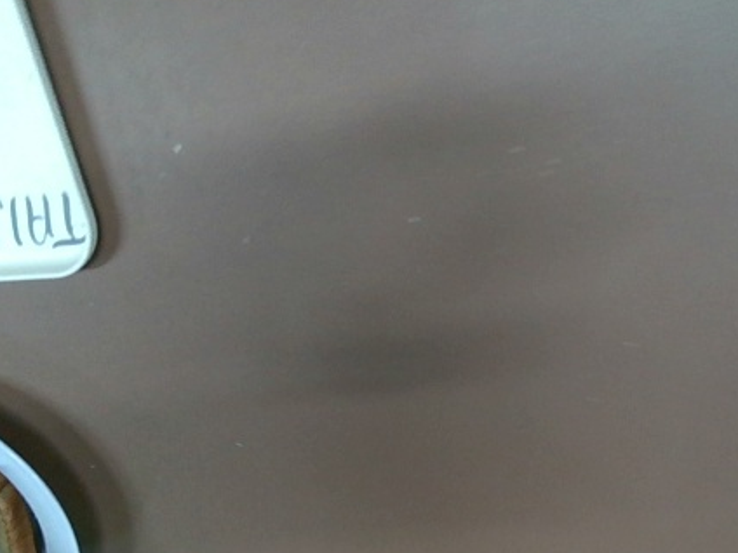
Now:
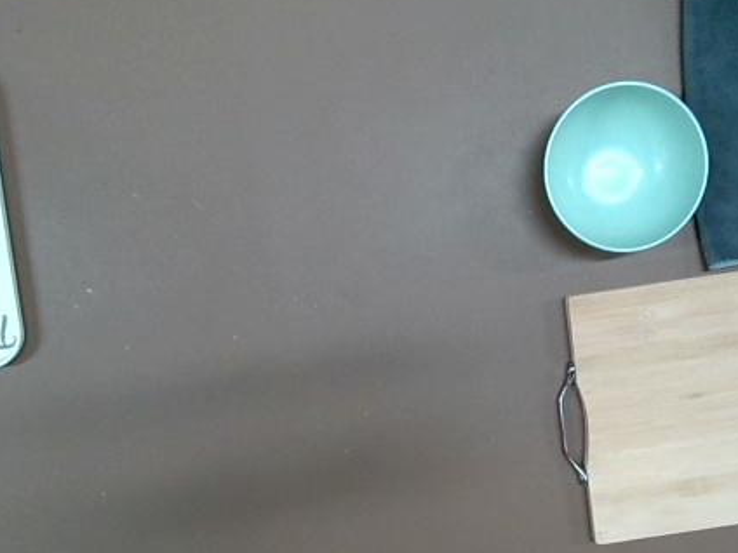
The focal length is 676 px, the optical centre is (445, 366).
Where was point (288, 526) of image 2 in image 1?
[499, 498]
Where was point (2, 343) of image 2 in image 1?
[70, 236]
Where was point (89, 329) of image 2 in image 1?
[188, 211]
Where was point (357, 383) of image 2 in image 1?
[620, 294]
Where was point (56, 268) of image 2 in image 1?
[124, 112]
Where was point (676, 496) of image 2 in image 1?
out of view
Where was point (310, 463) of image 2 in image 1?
[536, 415]
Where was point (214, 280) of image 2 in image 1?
[376, 121]
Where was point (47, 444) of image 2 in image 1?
[157, 378]
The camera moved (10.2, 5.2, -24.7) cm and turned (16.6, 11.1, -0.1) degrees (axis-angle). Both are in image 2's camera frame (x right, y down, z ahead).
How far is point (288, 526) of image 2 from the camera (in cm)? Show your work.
In image 1: (499, 498)
Lens distortion: small
Without the rotation = (499, 498) rotated by (-16.6, -11.1, 0.1) degrees = (365, 722)
Disparity in y = 722 - 526 = 196 px
Pixels from centre = 722 - 366 = 356 px
Depth = (focal length * move down - pixels from centre * move ahead) / disparity = (676 * 5.2 - 356 * (-24.7)) / 196 = (3515.2 - (-8793.2)) / 196 = 12308.4 / 196 = 62.8 cm
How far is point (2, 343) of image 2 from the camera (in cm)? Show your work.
In image 1: (70, 236)
Lens distortion: small
Without the rotation = (70, 236) rotated by (-16.6, -11.1, 0.1) degrees = (-117, 429)
Disparity in x = -117 - 2 = -119 px
Pixels from centre = -117 - 445 = -562 px
Depth = (focal length * move right - pixels from centre * move ahead) / disparity = (676 * 10.2 - (-562) * (-24.7)) / (-119) = (6895.2 - 13881.4) / (-119) = -6986.2 / (-119) = 58.7 cm
